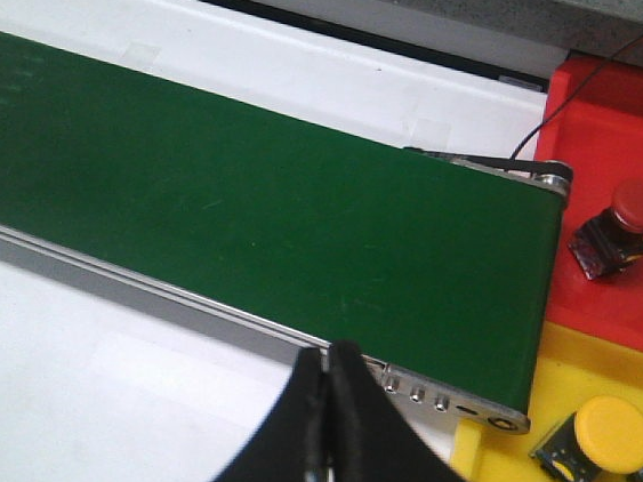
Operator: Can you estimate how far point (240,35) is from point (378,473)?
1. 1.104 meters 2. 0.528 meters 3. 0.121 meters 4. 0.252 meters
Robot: 2
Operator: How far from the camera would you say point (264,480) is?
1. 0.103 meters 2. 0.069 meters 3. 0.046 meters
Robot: 2
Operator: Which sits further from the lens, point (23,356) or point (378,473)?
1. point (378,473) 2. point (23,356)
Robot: 2
